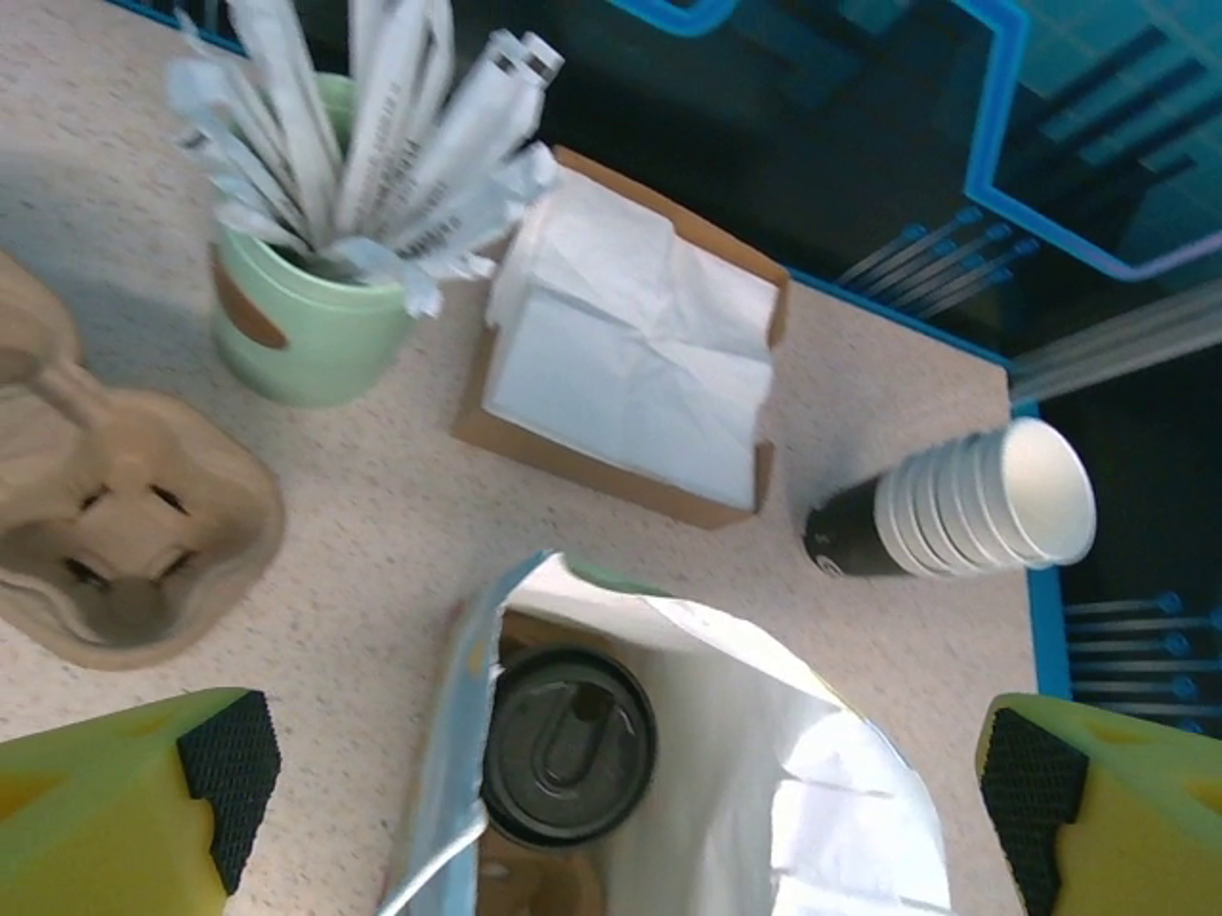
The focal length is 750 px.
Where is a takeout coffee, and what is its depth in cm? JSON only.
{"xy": [566, 745], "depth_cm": 32.7}
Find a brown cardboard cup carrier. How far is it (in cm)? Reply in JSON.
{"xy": [115, 516], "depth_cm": 33.5}
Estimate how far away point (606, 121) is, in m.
0.534
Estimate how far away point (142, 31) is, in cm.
45.0
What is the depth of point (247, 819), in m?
0.088
